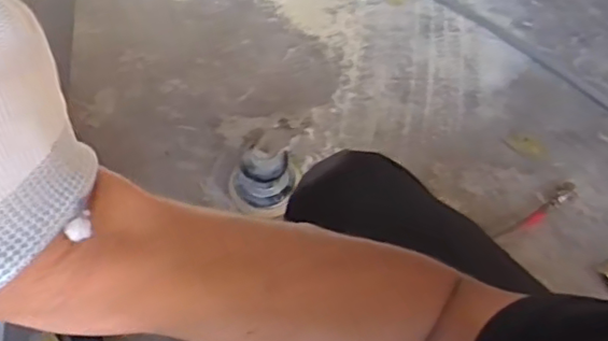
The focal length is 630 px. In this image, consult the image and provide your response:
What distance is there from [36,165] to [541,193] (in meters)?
0.95

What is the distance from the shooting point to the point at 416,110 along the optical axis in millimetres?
1105

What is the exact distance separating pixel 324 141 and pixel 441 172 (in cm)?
20.2

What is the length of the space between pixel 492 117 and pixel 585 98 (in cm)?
17.8

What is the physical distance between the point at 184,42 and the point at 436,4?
19.89 inches

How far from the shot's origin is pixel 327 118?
108.4 centimetres

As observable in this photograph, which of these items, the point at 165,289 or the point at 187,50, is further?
the point at 187,50

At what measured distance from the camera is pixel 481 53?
119.2 centimetres

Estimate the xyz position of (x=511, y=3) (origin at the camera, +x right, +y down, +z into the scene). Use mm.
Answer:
(416, -334, 1284)

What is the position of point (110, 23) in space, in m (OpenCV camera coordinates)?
(-0.367, -0.279, 1.213)

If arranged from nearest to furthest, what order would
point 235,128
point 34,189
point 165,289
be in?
point 34,189
point 165,289
point 235,128

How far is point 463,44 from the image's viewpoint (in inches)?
47.20

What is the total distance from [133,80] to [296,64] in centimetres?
29.2

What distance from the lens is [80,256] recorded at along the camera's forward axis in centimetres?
20.5

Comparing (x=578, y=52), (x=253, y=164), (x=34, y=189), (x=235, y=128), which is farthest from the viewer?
(x=578, y=52)

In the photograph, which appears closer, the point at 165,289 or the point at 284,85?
the point at 165,289

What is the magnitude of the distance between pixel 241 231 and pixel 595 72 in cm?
108.7

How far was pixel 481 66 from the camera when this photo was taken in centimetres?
117.8

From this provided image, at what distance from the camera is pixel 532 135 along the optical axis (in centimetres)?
108.7

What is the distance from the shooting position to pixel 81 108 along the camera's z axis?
1.12 m

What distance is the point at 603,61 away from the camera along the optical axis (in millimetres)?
1182

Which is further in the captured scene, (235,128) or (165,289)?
(235,128)

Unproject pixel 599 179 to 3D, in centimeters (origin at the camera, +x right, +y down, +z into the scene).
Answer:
(46.6, 1.4, 100.0)
